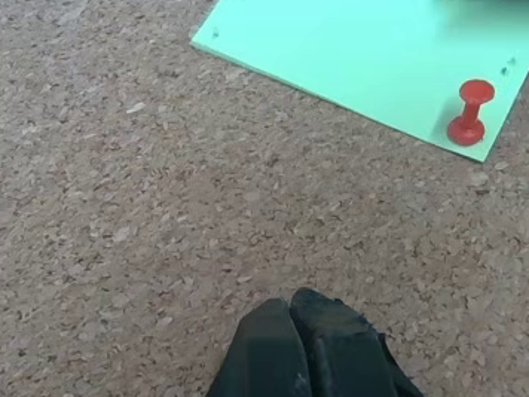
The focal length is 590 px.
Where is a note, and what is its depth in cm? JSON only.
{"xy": [382, 15], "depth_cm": 15.4}
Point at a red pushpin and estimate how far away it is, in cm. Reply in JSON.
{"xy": [468, 113], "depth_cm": 12.3}
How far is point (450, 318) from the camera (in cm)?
10.6
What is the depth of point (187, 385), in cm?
10.0
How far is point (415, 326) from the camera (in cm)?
10.5
